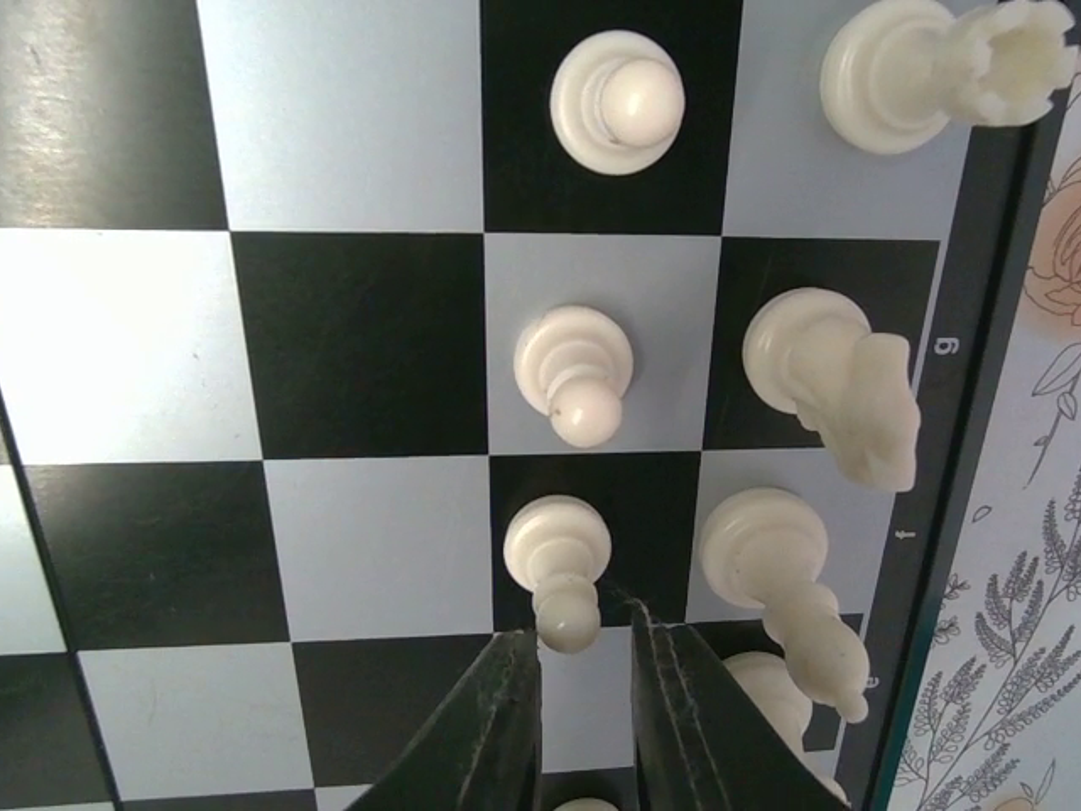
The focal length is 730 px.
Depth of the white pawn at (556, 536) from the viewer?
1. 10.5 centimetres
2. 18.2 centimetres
1.
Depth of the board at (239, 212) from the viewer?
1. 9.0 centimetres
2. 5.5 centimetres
1.
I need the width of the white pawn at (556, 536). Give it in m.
0.014 metres.
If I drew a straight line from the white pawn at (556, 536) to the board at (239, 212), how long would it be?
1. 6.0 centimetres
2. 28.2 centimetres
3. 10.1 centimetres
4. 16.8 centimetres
1.
